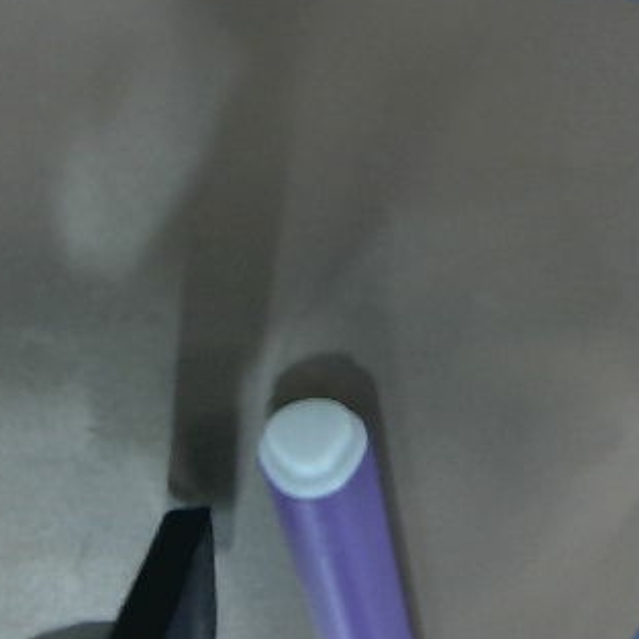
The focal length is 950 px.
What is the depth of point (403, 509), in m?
0.153
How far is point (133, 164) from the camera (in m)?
0.113
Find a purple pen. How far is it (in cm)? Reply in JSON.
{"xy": [317, 456], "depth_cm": 12.9}
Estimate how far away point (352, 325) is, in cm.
13.0
